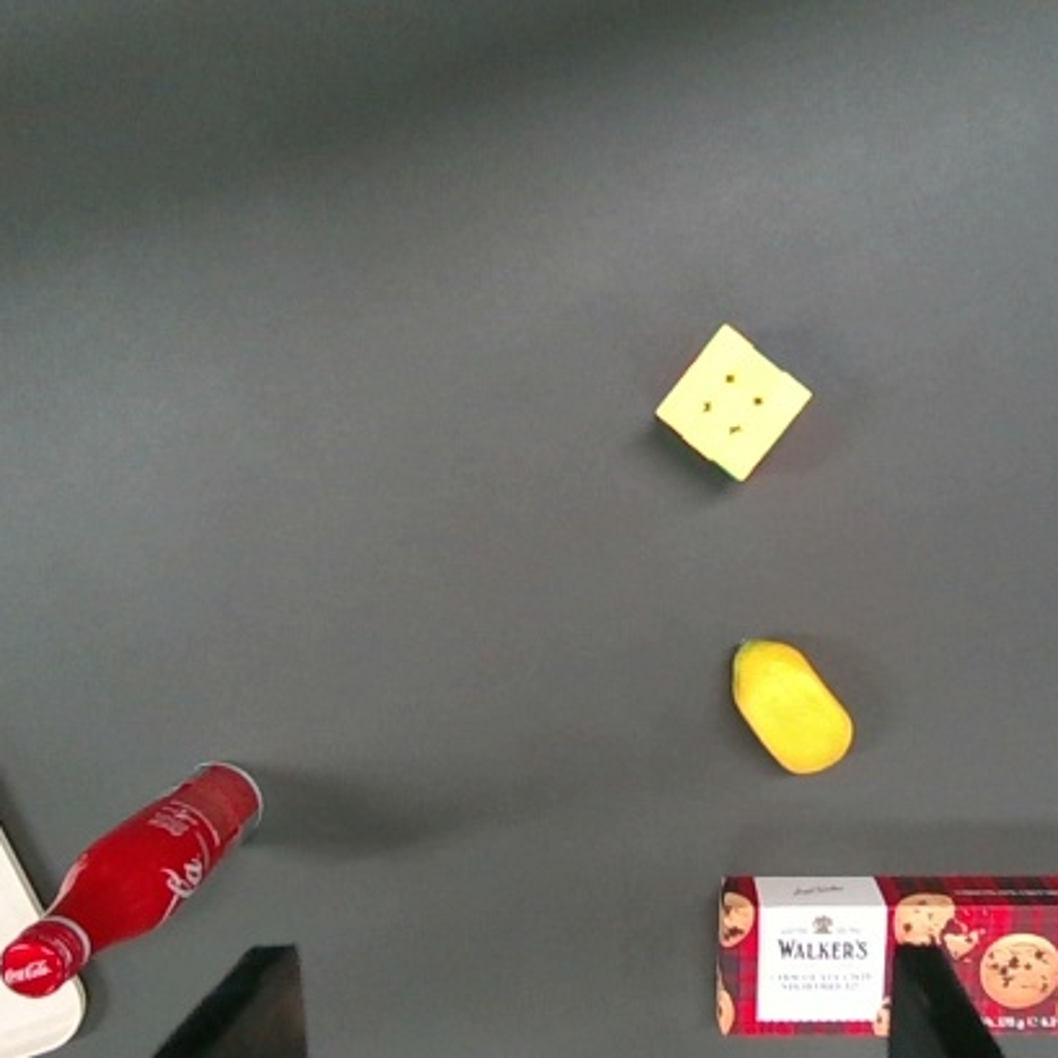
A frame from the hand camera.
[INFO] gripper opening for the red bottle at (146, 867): 5.0 cm
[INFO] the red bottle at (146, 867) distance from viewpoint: 48.8 cm
